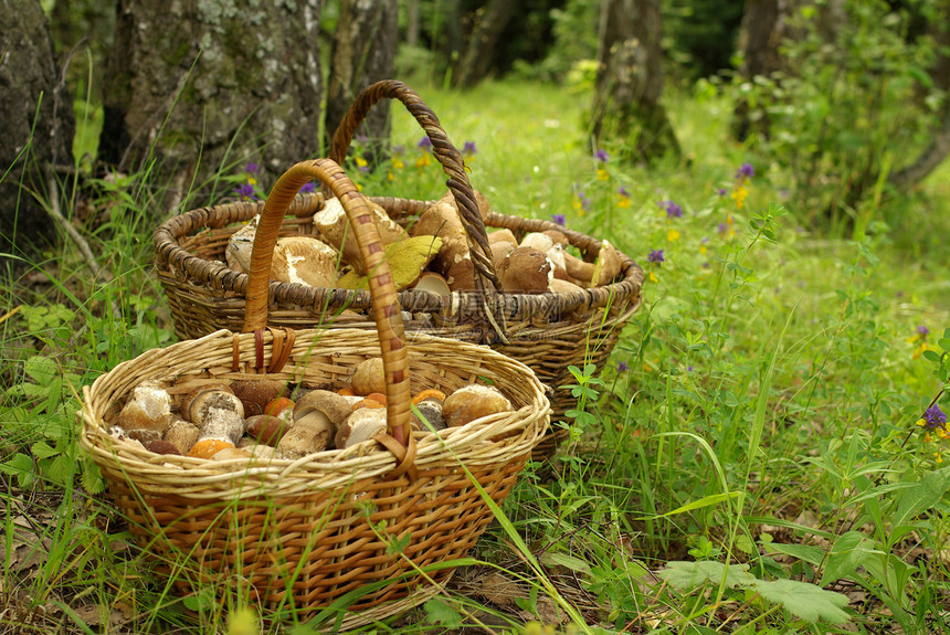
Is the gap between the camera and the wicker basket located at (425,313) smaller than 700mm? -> No.
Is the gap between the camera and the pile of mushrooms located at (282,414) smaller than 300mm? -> No.
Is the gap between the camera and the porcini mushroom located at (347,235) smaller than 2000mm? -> Yes.
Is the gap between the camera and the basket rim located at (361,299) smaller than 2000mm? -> Yes.
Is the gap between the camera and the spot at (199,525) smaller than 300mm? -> No.
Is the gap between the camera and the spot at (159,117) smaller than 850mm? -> No.
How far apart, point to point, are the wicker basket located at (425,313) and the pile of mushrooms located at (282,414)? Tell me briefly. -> Around 169mm, point to point.
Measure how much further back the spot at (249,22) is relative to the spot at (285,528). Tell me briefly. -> Roughly 554mm farther from the camera.
